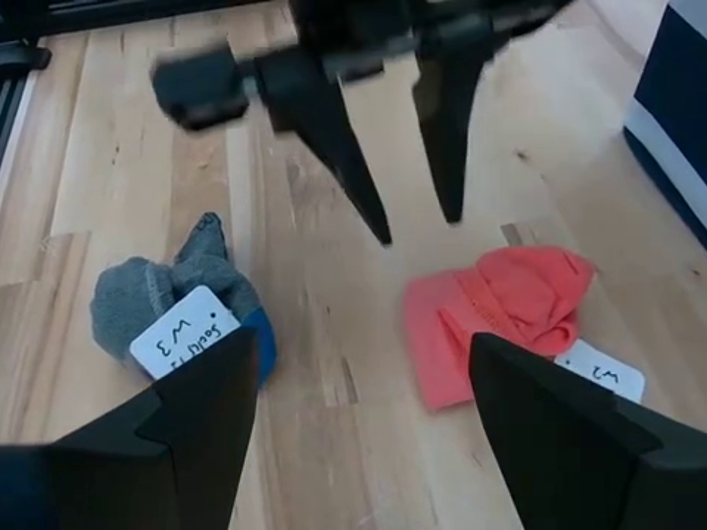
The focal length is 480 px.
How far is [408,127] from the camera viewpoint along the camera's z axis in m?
0.381

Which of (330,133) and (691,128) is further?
(691,128)

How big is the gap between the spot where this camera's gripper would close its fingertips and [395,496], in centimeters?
15.9

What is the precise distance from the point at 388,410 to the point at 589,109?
291 millimetres

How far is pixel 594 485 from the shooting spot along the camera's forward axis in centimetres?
6.8

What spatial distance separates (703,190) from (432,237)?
168mm

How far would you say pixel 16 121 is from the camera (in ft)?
1.310

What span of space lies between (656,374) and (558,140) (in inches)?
7.26

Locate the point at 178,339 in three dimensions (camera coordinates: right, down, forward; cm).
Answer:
(-9.0, 3.8, 24.0)

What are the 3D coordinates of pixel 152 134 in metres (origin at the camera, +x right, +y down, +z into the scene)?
(-0.166, -0.107, 0.384)

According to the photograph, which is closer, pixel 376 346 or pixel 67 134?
pixel 376 346

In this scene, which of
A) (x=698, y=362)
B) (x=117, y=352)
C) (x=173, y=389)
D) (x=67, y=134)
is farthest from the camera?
(x=67, y=134)

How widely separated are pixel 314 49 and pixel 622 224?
0.790 ft

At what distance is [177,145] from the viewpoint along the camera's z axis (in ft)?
1.236

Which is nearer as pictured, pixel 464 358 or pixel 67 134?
pixel 464 358

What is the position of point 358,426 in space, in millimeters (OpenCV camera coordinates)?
(2, 86, 254)

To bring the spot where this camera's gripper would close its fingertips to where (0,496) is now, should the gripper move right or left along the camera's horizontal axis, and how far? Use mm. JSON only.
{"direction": "left", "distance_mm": 30}

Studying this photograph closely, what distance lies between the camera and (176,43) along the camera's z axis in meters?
0.455

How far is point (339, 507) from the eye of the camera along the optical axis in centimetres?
23.3

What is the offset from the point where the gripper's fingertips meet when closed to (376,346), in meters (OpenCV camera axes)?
(0.009, 0.028, 0.170)

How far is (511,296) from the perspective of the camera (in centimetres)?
25.6

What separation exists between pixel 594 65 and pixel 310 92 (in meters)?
0.336

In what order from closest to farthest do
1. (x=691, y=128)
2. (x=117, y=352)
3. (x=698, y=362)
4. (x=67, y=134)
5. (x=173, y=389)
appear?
(x=173, y=389)
(x=117, y=352)
(x=698, y=362)
(x=691, y=128)
(x=67, y=134)

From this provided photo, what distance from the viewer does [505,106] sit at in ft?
1.288

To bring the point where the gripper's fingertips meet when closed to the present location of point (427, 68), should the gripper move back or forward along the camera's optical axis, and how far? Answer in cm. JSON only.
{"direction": "forward", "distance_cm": 10.5}

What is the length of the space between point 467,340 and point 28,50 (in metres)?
0.493

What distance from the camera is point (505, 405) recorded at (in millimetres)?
91
